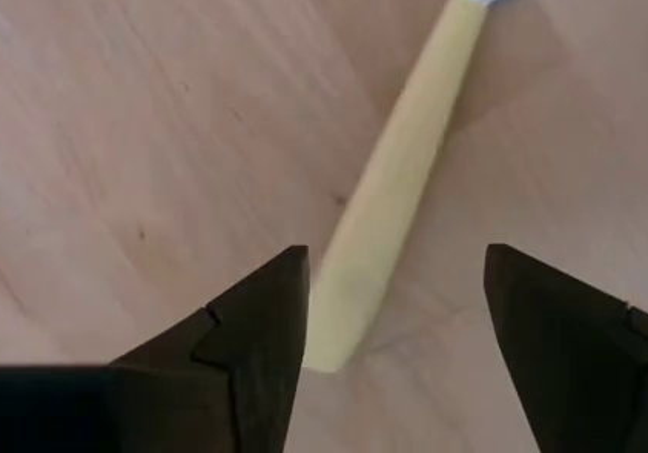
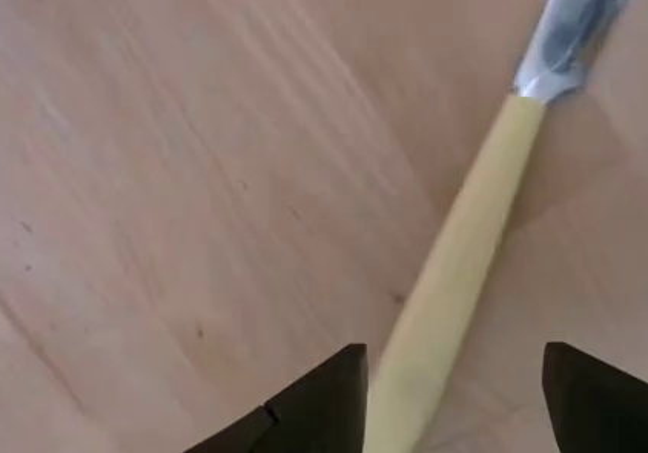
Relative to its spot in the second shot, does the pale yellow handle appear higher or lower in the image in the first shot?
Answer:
higher
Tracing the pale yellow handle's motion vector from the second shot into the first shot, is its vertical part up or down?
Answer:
up
